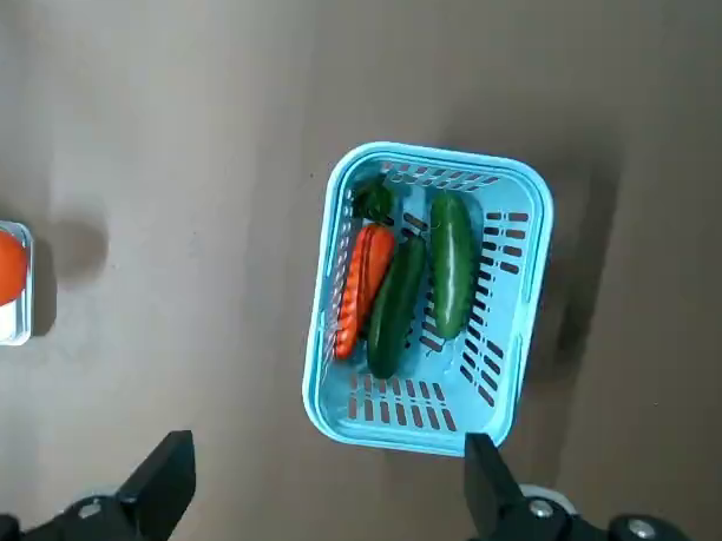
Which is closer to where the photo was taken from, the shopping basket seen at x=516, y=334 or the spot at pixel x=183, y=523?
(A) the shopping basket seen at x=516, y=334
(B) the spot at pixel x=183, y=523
A

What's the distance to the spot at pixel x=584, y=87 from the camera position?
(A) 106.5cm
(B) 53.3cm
B

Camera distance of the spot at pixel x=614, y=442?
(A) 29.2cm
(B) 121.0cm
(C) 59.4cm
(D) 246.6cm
C

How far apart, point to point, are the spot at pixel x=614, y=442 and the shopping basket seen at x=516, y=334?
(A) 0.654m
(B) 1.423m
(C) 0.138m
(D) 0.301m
D

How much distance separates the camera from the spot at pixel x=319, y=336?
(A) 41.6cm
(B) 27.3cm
A

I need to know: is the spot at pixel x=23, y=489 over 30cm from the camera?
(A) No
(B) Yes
B

